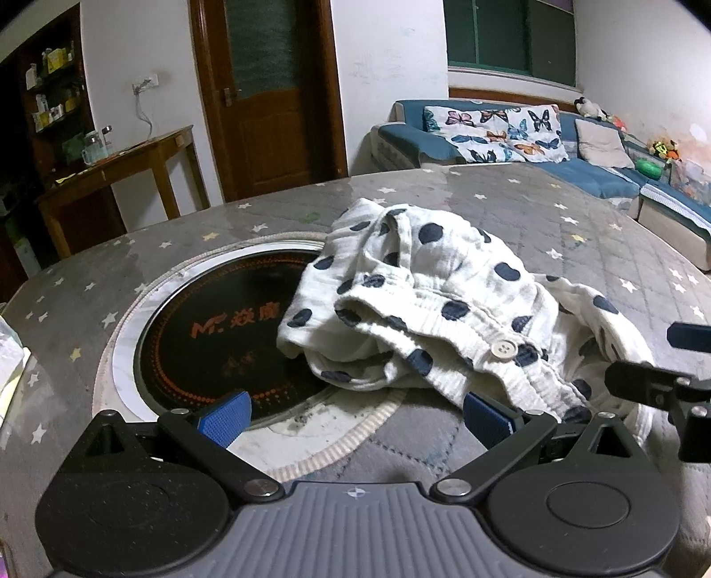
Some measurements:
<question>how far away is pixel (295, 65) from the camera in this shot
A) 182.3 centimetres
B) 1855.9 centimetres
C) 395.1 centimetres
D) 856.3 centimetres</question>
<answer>A) 182.3 centimetres</answer>
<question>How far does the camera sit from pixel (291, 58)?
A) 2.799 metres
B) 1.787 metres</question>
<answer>B) 1.787 metres</answer>
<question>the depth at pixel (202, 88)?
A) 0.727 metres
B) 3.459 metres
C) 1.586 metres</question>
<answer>C) 1.586 metres</answer>
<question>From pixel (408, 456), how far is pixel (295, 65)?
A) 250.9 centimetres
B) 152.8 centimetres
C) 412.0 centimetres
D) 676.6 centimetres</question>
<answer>A) 250.9 centimetres</answer>
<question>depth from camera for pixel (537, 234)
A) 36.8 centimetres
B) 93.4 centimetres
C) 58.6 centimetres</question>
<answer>A) 36.8 centimetres</answer>
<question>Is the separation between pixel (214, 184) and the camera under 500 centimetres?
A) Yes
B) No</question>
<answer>A) Yes</answer>
